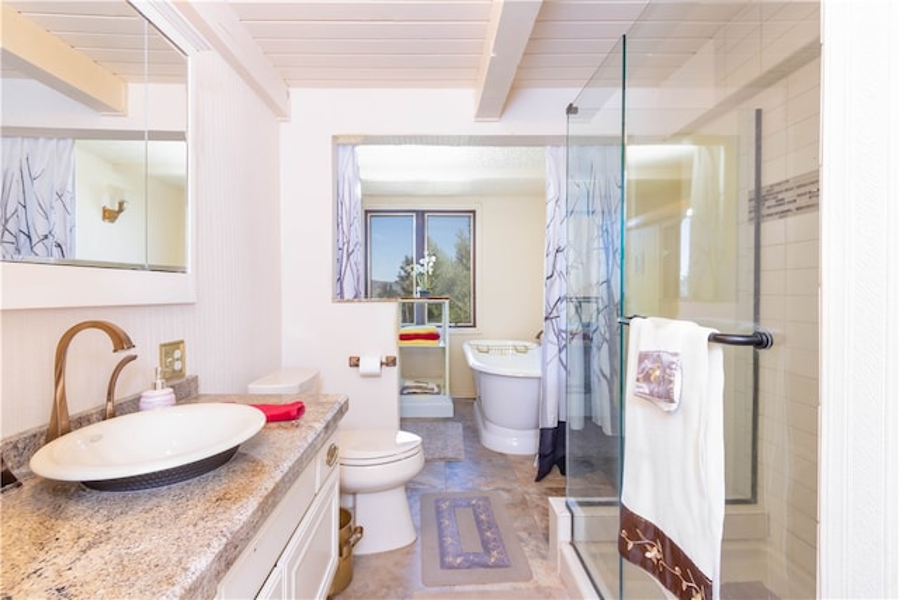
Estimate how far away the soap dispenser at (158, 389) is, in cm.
112.6
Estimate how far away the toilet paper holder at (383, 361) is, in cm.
228.1
